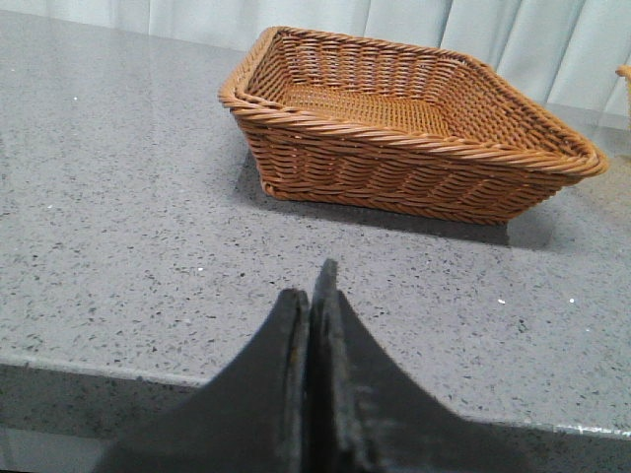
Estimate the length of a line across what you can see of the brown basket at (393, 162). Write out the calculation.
Real span ~ 23.3 cm
Edge pixels: (224, 105), (603, 153)
Span in the image = sqrt((603 - 224)**2 + (153 - 105)**2) = 382 px
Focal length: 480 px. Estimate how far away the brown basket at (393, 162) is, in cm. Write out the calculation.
Depth = focal length * real span / span in the image = 480 * 23.3 / 382 = 29.3 cm
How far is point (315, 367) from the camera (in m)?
0.099
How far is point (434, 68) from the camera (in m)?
0.569
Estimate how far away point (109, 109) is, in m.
0.424
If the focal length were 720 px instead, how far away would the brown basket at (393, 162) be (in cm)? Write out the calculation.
Depth = focal length * real span / span in the image = 720 * 23.3 / 382 = 43.9 cm
